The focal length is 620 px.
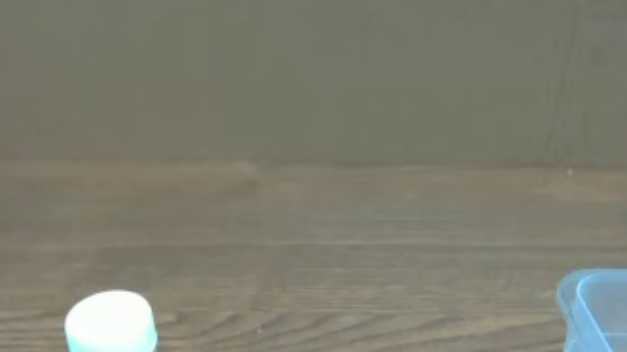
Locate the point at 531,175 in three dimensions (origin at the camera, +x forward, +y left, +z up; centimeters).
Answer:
(60.0, -21.6, 0.1)

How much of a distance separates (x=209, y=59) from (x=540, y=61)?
30.6 centimetres

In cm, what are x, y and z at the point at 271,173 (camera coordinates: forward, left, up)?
(60.4, 3.9, 0.2)

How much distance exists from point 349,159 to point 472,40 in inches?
6.38

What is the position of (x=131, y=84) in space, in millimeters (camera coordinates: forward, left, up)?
(598, 169, 84)

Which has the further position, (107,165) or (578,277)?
(107,165)

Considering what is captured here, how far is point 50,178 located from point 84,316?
0.412m

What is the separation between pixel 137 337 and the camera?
211 mm

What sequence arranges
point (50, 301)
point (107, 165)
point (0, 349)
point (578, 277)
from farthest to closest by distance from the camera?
point (107, 165), point (50, 301), point (0, 349), point (578, 277)

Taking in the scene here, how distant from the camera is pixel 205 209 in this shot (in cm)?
53.6

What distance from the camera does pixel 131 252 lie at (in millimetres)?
469

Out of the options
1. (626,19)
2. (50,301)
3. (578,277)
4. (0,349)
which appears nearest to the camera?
(578,277)

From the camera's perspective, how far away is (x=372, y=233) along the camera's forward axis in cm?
49.3

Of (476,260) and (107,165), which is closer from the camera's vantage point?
(476,260)

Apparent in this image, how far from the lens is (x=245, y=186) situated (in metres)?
0.577

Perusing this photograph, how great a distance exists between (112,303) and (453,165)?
45.5 centimetres

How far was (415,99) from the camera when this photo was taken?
59.3 cm

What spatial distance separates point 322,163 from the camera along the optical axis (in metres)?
0.625

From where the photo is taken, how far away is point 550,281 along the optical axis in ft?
1.413

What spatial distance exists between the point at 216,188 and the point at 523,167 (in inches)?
12.03

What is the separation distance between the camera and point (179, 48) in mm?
582

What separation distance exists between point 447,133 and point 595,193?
150mm

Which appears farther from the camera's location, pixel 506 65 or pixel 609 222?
pixel 506 65
